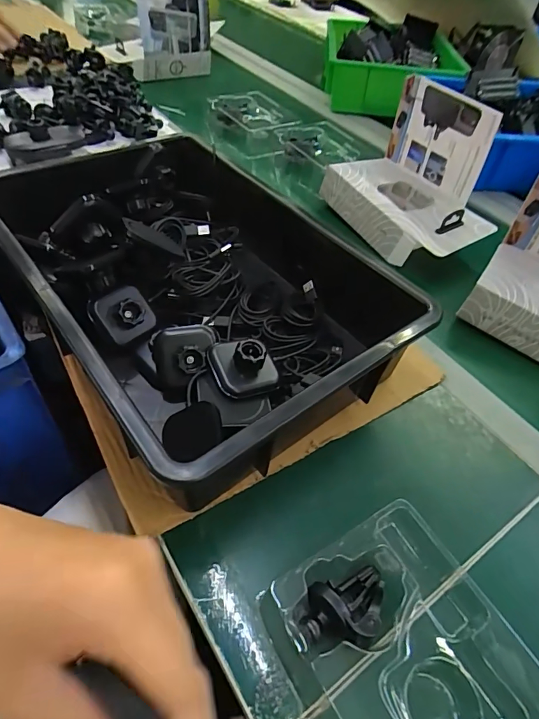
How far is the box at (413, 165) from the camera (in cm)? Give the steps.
Endpoints: (500, 112), (375, 251)
Physical size: about 24.8 cm
Size in pixels = sqrt((500 - 375)^2 + (251 - 112)^2) = 187 px
Focal length: about 430 px
Distance from the camera = focal length * physical size / size in pixels = 430 * 24.8 / 187 = 57.0 cm
